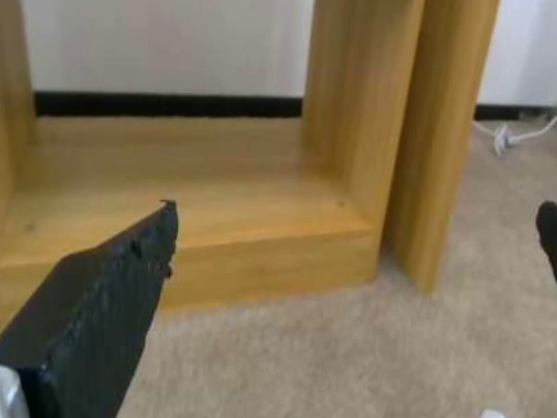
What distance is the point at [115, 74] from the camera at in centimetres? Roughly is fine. 117
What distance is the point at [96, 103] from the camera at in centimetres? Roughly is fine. 118
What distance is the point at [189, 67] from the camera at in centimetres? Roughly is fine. 121
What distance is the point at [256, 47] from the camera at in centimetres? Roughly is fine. 123
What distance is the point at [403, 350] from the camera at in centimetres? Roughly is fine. 71
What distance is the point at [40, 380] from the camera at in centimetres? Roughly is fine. 8
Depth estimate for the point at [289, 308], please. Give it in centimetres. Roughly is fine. 76
